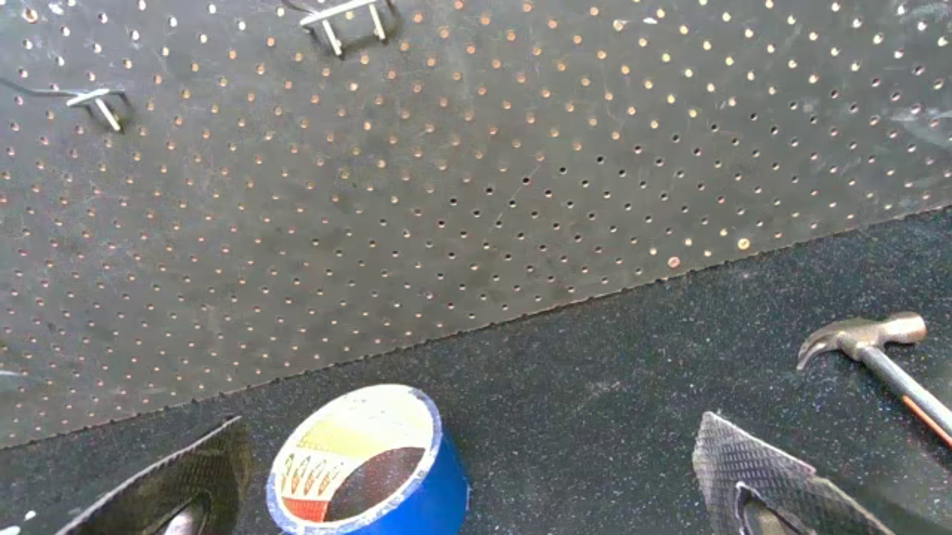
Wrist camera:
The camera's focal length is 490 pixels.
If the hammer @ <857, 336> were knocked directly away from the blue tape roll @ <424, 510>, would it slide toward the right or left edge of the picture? right
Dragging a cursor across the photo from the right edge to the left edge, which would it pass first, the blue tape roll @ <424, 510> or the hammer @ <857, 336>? the hammer
